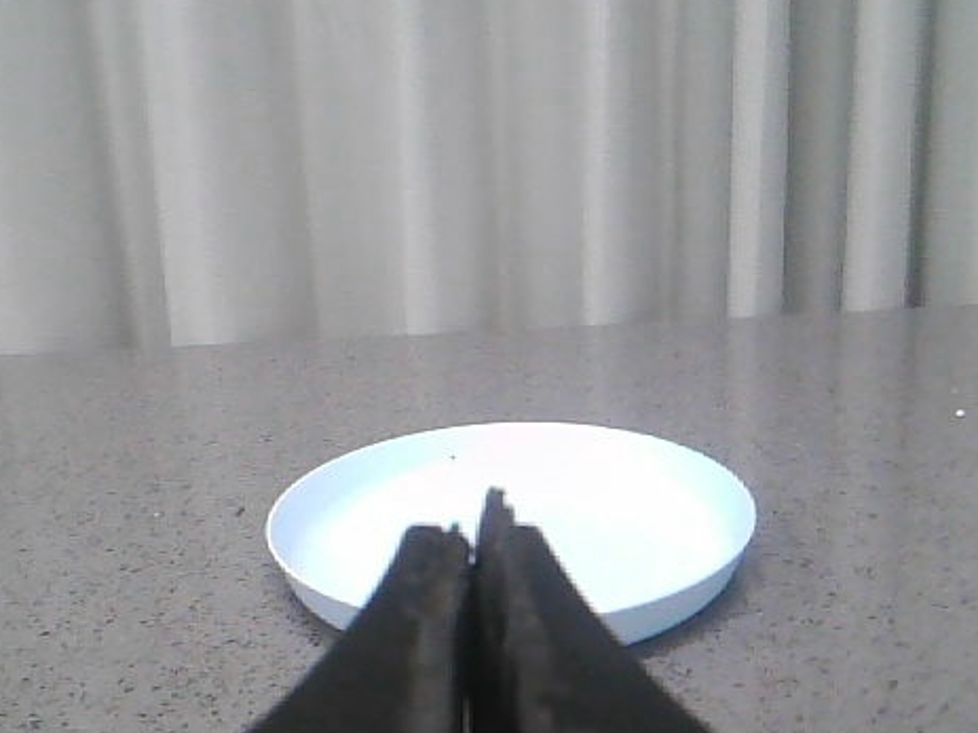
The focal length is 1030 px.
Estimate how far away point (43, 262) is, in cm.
74.1
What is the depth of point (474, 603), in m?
0.114
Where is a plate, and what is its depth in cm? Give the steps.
Location: (641, 516)
Endpoints: (269, 515), (748, 540)
Span in the image = sqrt((748 - 269)^2 + (540 - 515)^2) = 480 px
Physical span: about 17.9 cm
Depth = focal length * physical span / span in the image = 1030 * 17.9 / 480 = 38.4 cm
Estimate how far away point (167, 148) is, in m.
0.719
